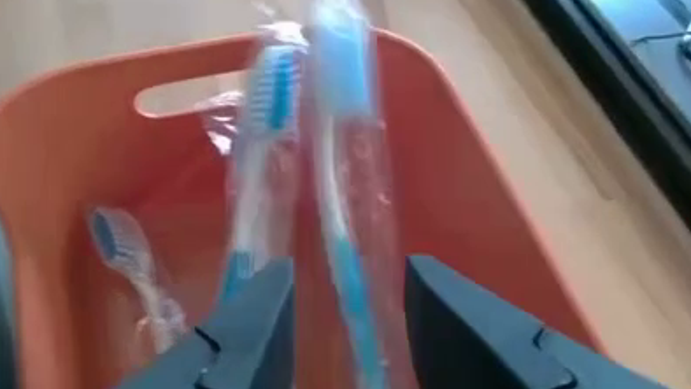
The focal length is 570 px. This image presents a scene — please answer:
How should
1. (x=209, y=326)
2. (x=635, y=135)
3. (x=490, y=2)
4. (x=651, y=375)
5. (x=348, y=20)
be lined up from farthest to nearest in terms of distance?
(x=490, y=2), (x=635, y=135), (x=651, y=375), (x=348, y=20), (x=209, y=326)

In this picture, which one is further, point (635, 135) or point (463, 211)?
point (635, 135)

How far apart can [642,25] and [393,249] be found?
5.993ft

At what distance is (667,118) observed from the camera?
0.282 meters

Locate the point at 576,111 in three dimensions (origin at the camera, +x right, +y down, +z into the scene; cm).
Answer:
(11.5, -4.2, 29.4)

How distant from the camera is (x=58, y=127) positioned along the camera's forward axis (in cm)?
17.2

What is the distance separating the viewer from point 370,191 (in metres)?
0.174

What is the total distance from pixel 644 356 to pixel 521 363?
19.1cm

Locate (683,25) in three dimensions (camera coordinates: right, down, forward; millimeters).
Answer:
(992, -501, 1729)

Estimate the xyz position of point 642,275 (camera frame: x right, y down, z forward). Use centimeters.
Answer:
(12.4, 3.4, 24.7)

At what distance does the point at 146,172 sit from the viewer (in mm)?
205

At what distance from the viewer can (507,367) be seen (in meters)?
0.067

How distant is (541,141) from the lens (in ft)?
0.917

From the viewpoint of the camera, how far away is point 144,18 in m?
0.288

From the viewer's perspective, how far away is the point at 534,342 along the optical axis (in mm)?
73

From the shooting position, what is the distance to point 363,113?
0.174 metres

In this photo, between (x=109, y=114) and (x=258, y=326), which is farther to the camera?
(x=109, y=114)

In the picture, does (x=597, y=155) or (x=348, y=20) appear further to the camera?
(x=597, y=155)

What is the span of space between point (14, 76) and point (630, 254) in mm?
289

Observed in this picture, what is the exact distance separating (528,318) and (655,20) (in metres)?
1.942

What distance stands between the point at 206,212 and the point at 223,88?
0.057 metres

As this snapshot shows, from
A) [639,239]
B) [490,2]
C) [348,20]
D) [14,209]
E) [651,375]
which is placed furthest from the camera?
[490,2]

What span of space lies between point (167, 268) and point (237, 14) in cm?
15.1
